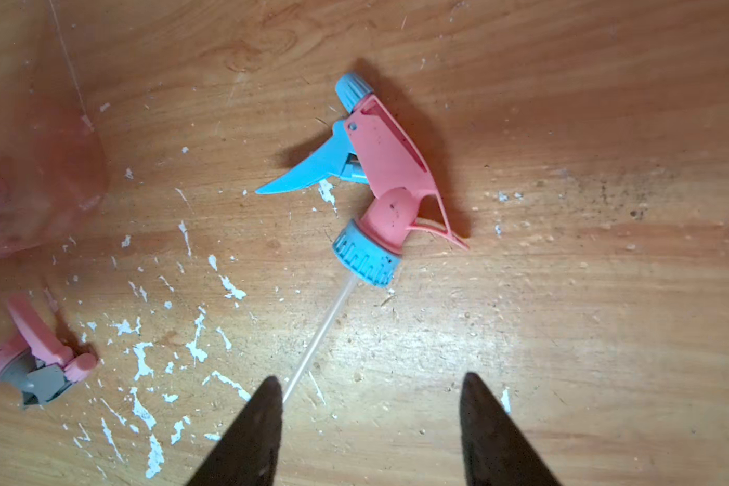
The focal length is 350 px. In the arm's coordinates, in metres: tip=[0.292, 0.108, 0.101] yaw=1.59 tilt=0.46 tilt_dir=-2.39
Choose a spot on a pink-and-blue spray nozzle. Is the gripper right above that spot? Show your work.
Pink-and-blue spray nozzle: pixel (371, 154)
Going straight down, the gripper lands at: (430, 280)
Error right in the picture: about -0.025 m
Error up in the picture: about 0.059 m
Picture right, in the arm's axes = (cos(yaw), sin(yaw)) = (cos(1.59), sin(1.59)) = (-0.019, 1.000)
Picture up, in the arm's axes = (-sin(yaw), cos(yaw)) = (-1.000, -0.019)
Move = error right * picture right + error up * picture up = -0.025 * (-0.019, 1.000) + 0.059 * (-1.000, -0.019) = (-0.059, -0.026) m
Target = tip + move = (0.292, 0.108) + (-0.059, -0.026) = (0.233, 0.082) m
Length of the move = sqrt((-0.059)^2 + (-0.026)^2) = 0.064 m
Lined up (within 0.02 m)? 0.064 >= 0.02, so no
